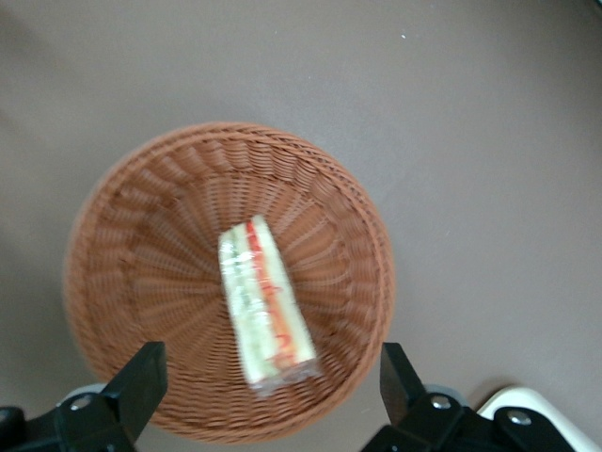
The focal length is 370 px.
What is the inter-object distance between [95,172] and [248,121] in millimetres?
162

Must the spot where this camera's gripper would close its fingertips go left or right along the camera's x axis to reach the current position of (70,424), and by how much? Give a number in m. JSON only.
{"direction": "left", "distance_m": 0.049}

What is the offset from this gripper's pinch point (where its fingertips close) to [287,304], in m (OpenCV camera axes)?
(-0.001, 0.005, 0.121)

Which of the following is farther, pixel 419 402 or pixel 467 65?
pixel 467 65

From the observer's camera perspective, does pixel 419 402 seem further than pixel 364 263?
No

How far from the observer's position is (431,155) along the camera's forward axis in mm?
375

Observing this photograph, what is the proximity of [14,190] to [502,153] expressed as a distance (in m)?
0.50

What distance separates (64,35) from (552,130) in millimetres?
497

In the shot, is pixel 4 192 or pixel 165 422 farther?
pixel 4 192

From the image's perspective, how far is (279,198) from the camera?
36.2 centimetres

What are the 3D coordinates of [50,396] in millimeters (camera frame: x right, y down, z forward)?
(-268, 176, 384)

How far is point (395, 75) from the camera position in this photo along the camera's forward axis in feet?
1.20

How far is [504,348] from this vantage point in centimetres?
40.0

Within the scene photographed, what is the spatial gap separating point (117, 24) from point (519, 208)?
1.464 ft

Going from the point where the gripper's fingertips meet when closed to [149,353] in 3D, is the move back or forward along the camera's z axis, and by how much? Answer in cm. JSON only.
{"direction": "back", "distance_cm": 3.0}

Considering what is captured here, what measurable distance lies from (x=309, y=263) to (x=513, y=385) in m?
0.27

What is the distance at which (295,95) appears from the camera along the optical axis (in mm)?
363

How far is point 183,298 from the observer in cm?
36.6

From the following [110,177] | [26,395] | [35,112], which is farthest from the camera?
[26,395]

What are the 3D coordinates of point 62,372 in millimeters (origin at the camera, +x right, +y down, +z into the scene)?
(-254, 149, 382)

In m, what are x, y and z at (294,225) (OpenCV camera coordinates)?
(-0.009, -0.005, 0.365)

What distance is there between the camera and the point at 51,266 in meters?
0.37

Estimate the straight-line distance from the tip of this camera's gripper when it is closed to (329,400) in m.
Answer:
0.21

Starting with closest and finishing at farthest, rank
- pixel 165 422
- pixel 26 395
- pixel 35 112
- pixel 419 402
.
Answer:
pixel 419 402
pixel 165 422
pixel 35 112
pixel 26 395

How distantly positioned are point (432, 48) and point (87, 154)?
360mm

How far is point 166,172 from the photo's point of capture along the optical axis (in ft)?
1.10

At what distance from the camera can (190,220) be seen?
1.187 feet
